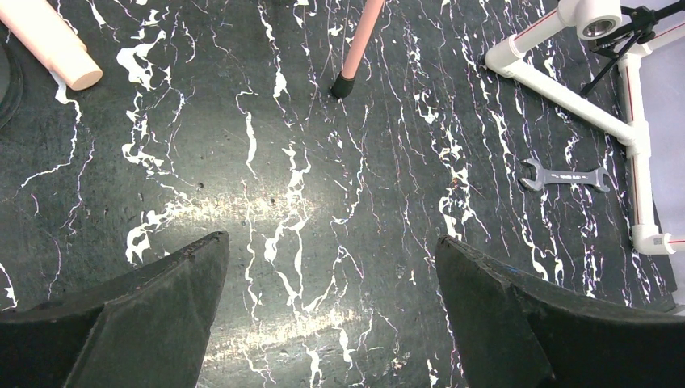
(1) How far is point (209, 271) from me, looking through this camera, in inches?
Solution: Approximately 5.0 inches.
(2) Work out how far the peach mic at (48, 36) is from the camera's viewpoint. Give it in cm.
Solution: Approximately 24.3 centimetres.
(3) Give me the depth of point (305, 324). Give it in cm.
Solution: Approximately 31.8 centimetres.
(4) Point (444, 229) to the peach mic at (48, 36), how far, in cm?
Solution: Approximately 40.1 centimetres.
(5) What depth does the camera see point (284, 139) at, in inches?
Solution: Approximately 13.4 inches.
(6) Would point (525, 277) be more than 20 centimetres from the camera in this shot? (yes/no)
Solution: No.
